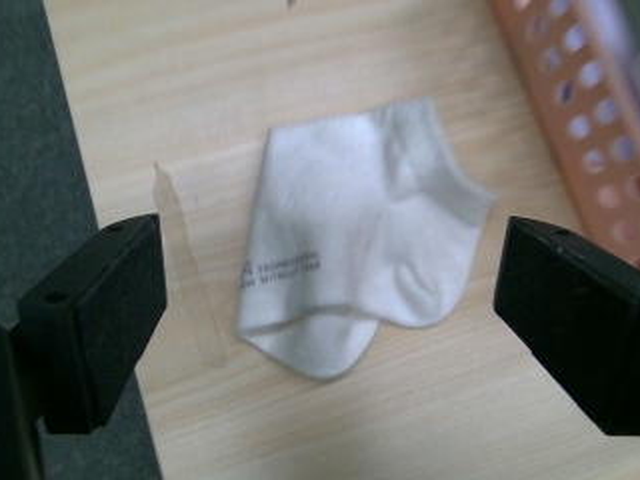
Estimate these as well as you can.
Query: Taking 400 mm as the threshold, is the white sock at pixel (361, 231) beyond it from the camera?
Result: nope
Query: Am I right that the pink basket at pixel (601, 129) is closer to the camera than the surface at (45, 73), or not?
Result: yep
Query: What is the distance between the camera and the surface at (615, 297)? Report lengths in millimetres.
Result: approximately 73 mm
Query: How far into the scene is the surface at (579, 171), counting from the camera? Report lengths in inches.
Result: approximately 7.3 in
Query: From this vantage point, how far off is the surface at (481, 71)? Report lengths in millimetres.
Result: approximately 204 mm
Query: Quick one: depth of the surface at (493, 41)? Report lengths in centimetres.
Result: approximately 20.6 cm
